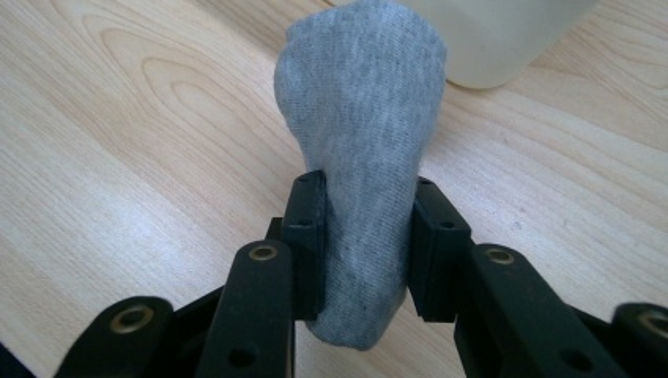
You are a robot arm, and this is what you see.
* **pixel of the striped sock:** Can't see any striped sock
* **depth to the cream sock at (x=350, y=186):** Not in view
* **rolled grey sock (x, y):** (x=363, y=150)
